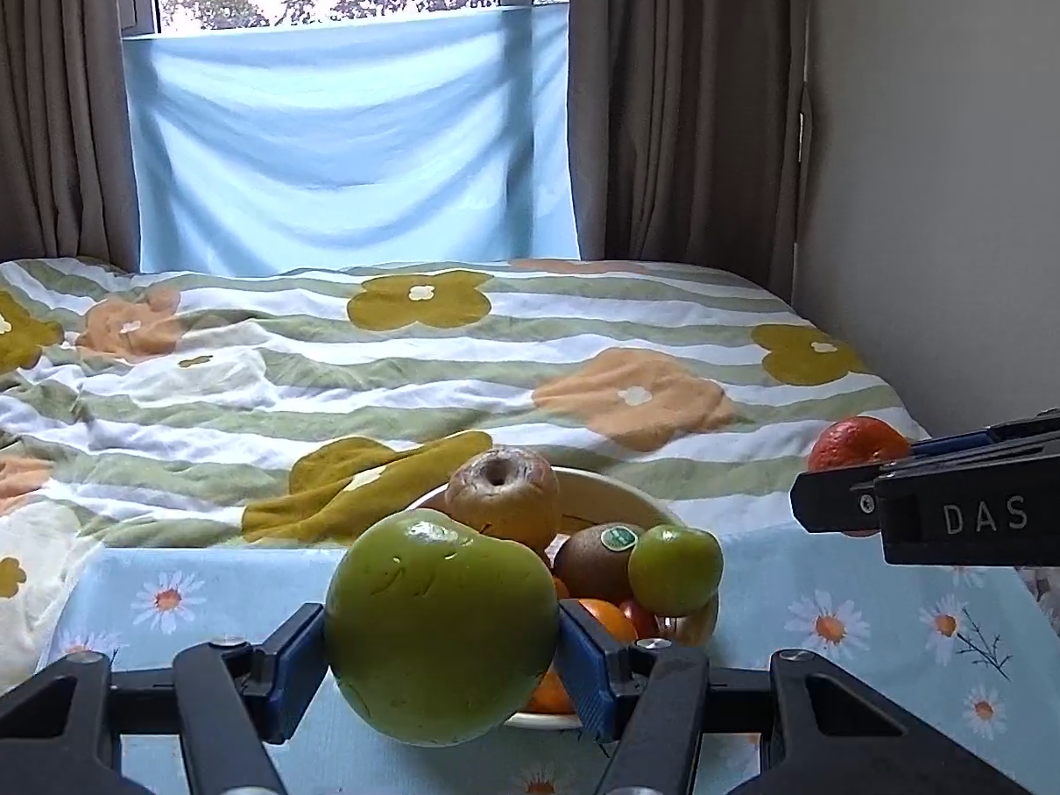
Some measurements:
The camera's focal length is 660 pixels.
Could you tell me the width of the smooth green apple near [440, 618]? Approximately 4.8cm.
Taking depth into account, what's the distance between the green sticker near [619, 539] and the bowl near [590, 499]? Approximately 6.5cm.
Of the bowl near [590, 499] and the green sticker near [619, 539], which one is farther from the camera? The bowl.
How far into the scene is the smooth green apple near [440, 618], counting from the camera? Approximately 12.2cm.
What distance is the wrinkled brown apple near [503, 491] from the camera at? Approximately 37.2cm.
